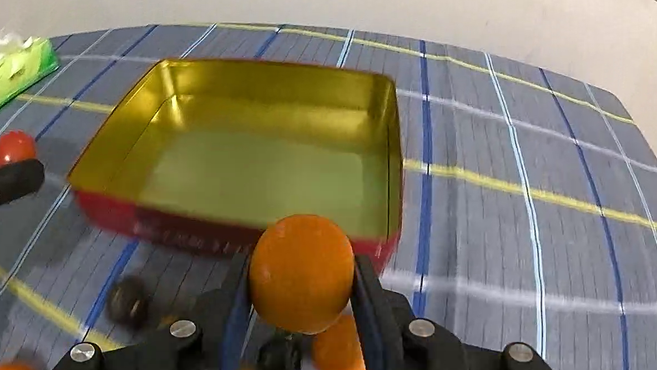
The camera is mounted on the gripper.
Suppose a fan blew on the tray near (211, 151) from the side that faces the centre of the picture. Which way would it get pushed, left or right?
=> Left.
Splitting the photo down the middle, which half would be safe to throw away if the part of the tray near (211, 151) is needed, left or right?
=> Right.
